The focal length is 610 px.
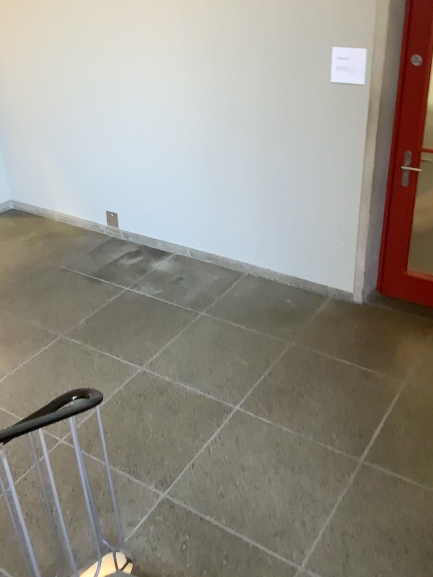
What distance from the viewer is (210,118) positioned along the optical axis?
427 centimetres

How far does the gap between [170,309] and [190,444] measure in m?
1.30

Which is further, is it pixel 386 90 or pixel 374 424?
pixel 386 90

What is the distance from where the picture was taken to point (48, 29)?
4.72 m

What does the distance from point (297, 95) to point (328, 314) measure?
1476mm

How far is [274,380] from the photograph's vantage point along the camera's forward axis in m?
3.65

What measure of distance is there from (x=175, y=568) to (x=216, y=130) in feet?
9.25

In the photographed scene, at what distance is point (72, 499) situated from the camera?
2.91 metres

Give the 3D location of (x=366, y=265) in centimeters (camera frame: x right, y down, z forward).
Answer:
(102, -15, 417)

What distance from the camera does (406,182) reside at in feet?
12.8

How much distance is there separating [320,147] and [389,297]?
117 cm

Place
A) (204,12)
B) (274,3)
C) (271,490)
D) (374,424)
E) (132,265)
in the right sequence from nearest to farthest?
1. (271,490)
2. (374,424)
3. (274,3)
4. (204,12)
5. (132,265)

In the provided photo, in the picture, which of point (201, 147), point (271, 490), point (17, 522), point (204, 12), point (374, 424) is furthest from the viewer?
point (201, 147)

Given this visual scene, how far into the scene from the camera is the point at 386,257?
4175 mm

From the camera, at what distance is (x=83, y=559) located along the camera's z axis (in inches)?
102

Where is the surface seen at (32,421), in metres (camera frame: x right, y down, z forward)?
(-0.58, 0.42, 1.97)

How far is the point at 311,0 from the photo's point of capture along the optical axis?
347 centimetres

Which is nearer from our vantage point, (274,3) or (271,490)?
(271,490)

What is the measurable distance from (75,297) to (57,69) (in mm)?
1885

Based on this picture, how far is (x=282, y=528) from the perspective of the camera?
2809 millimetres

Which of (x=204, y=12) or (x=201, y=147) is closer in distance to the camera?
(x=204, y=12)

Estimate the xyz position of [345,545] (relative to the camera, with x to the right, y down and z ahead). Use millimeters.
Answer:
(559, 1107, 2724)

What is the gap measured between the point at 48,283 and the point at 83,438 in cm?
181
